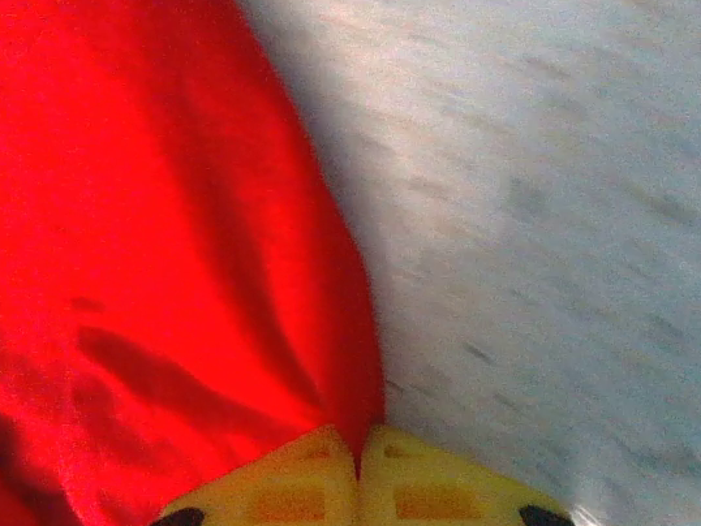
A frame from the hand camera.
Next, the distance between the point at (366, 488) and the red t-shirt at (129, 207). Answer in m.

0.078m

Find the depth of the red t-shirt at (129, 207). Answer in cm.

11.0cm

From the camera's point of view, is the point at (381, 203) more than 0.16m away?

no

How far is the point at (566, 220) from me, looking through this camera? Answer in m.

0.073m

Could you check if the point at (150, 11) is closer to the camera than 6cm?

no

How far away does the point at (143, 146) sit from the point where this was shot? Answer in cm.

10.4cm

